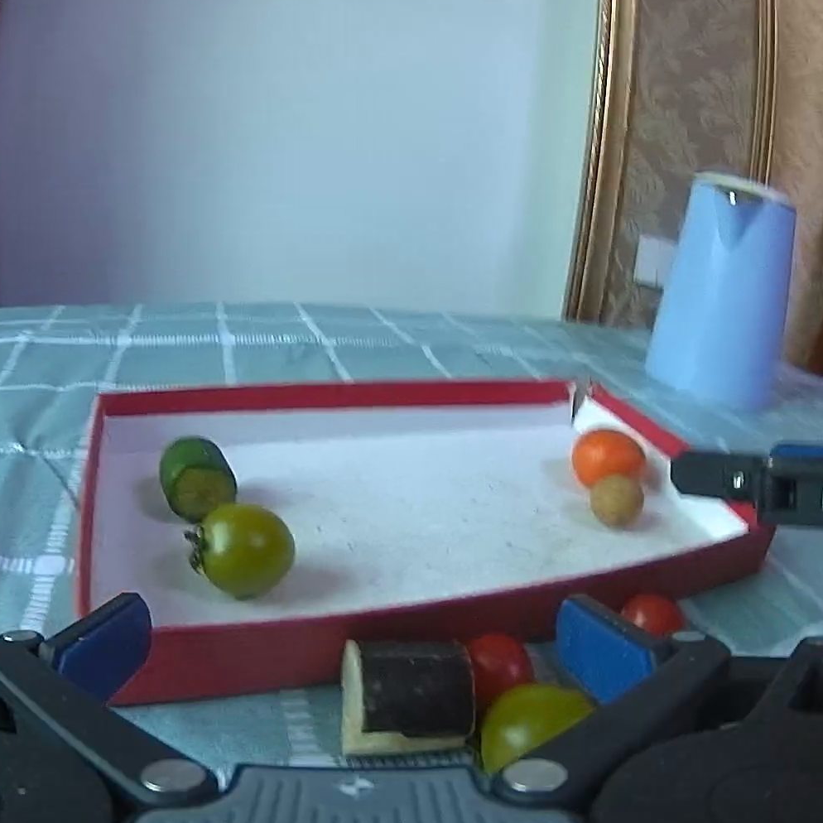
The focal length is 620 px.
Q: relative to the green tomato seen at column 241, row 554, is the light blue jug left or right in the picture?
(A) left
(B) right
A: (B)
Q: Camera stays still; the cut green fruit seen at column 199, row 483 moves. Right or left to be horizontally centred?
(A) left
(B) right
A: (B)
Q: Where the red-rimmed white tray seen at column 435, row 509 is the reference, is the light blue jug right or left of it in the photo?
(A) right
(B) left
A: (A)
